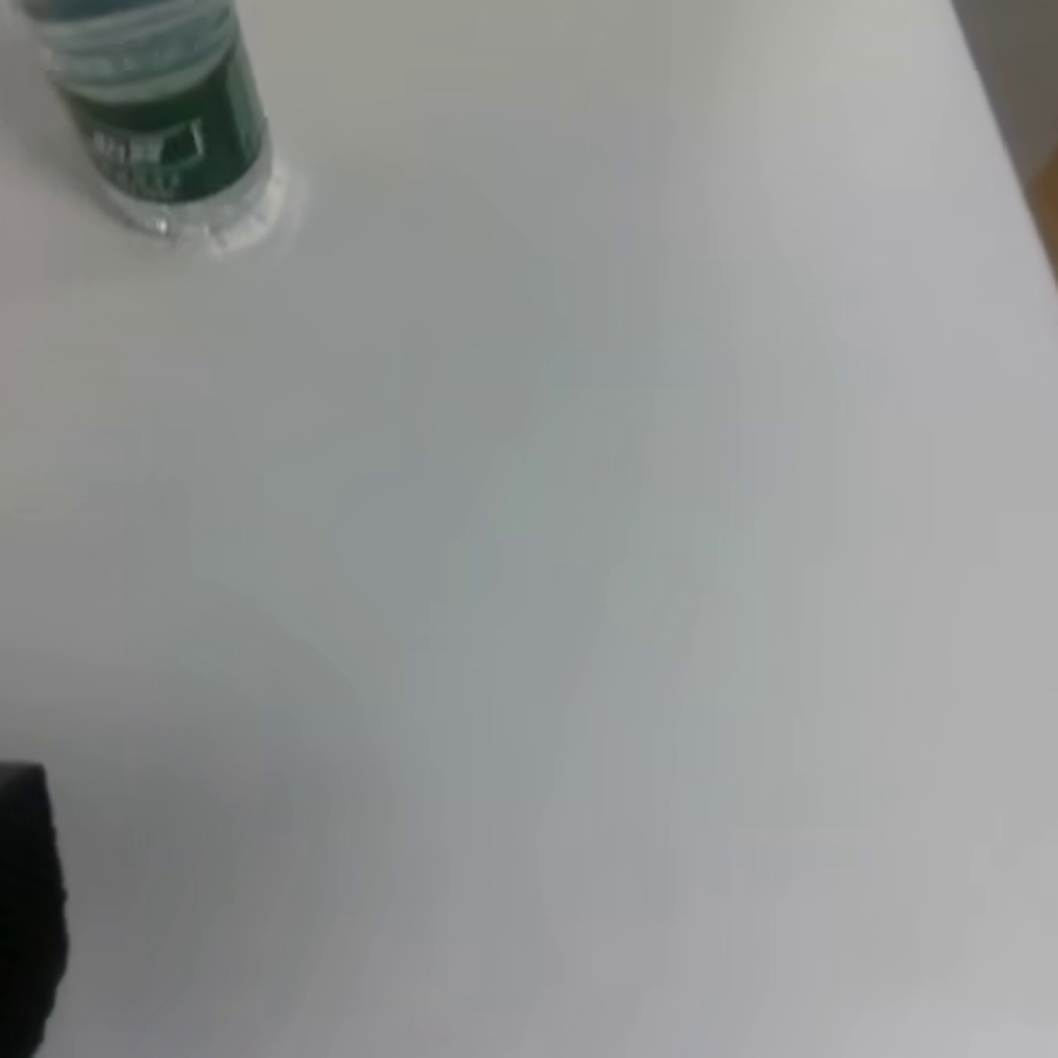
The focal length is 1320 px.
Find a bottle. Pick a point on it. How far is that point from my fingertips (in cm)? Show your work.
Where the fingertips would meet: at (593, 878), depth ≈ 12.0 cm
Bottle: at (153, 76), depth ≈ 39.2 cm
Forward = object depth − fingertip depth = 39.2 − 12.0 = 27.2 cm
Right of the fingertips ≈ -11.8 cm
Down from the fingertips ≈ -16.6 cm
Straight-line distance = √(forward² + right² + down²) = √(27.2² + (-11.8)² + (-16.6)²) = 34.0 cm
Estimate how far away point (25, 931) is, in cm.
11.1
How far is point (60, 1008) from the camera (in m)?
0.373
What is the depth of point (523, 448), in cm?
44.3
